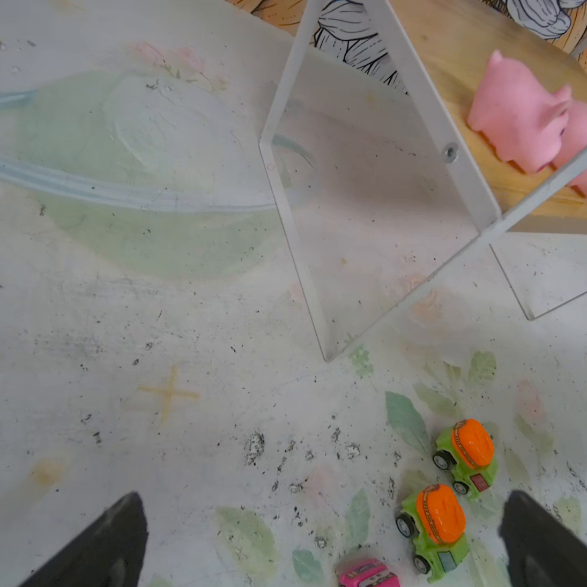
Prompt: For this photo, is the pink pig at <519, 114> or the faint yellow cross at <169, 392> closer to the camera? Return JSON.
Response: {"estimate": "pink pig"}

